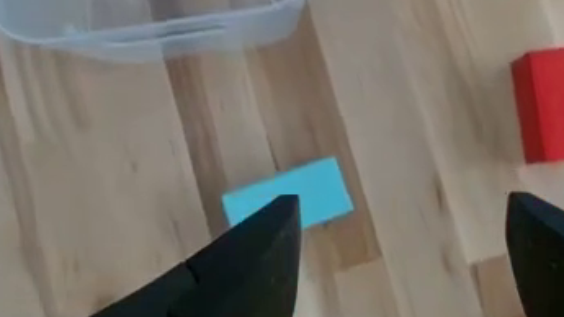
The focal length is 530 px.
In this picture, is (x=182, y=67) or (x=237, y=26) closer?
(x=237, y=26)

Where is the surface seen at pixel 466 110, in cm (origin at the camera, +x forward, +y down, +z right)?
(29.4, -2.8, 10.7)

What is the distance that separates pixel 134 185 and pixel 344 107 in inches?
4.87

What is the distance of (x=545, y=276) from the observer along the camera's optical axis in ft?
0.274

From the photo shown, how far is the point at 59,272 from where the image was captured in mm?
310

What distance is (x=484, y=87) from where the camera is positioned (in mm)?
293

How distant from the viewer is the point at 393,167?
296 millimetres

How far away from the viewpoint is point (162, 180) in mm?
307

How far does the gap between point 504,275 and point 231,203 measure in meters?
0.157

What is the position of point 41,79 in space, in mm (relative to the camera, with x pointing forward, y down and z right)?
(316, -45, -132)

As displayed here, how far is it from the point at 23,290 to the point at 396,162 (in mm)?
213

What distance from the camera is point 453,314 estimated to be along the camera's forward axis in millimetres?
290

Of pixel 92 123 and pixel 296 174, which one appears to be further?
pixel 92 123

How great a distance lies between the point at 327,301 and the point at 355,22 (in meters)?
0.159

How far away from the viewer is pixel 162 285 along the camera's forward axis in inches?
2.87

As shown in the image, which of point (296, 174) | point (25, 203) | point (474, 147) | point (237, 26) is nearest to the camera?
point (237, 26)

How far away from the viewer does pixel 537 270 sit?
0.285 feet

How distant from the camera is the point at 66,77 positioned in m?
0.315

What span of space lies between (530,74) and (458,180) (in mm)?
71

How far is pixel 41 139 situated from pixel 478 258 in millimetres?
252

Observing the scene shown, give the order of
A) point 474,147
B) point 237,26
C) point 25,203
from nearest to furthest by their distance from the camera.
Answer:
1. point 237,26
2. point 474,147
3. point 25,203

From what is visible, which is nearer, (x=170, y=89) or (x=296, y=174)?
(x=296, y=174)

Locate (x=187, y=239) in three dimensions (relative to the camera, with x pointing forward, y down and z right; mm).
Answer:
(305, 44, -50)
